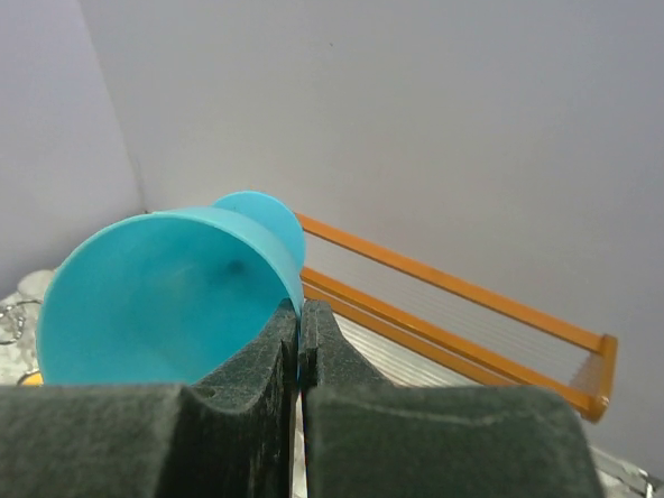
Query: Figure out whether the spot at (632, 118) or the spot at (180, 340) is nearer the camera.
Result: spot at (180, 340)
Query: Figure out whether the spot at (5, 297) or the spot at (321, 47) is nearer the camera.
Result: spot at (321, 47)
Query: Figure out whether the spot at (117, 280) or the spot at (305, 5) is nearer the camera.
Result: spot at (117, 280)
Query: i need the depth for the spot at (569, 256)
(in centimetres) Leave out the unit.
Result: 56.8
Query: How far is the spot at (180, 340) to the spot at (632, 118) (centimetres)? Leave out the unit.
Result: 49.0
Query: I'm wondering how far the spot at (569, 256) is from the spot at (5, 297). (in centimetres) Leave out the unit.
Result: 106.4
